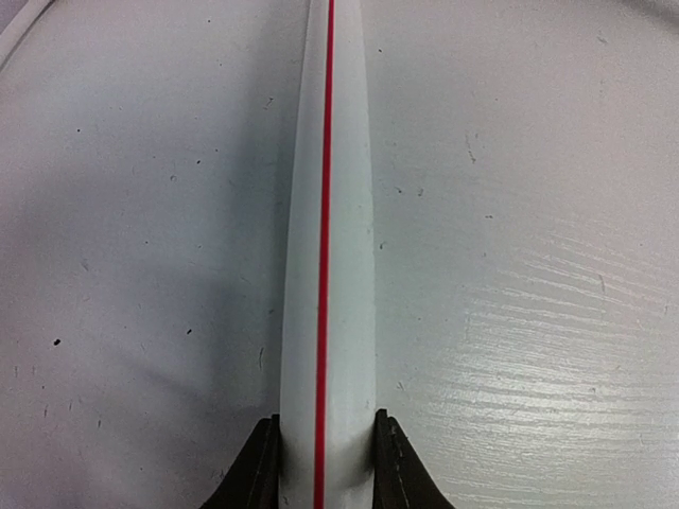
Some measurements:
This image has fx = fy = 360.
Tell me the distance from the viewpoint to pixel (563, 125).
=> about 124 mm
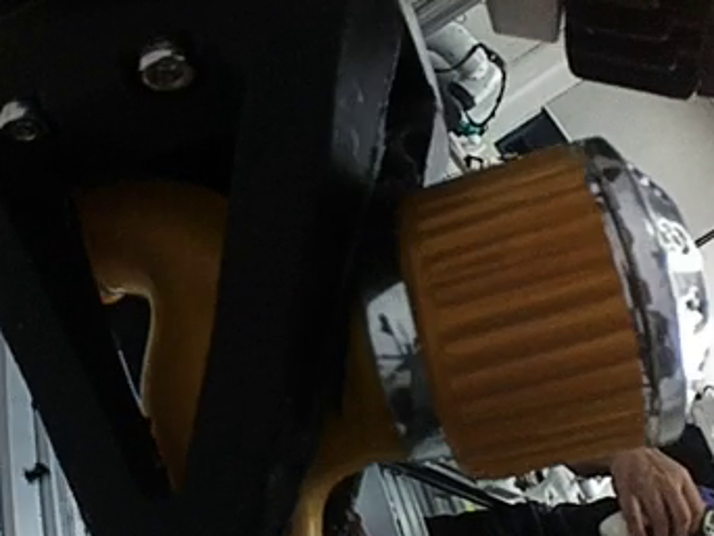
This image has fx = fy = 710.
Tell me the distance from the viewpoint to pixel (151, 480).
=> about 76 mm
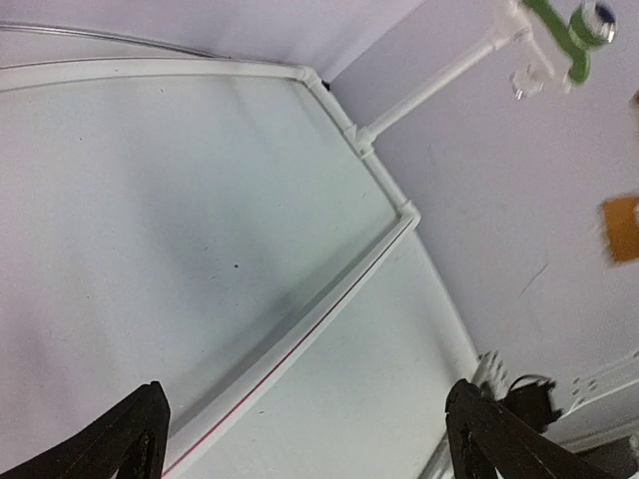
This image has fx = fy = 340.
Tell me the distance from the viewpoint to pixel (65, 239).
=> about 229 mm
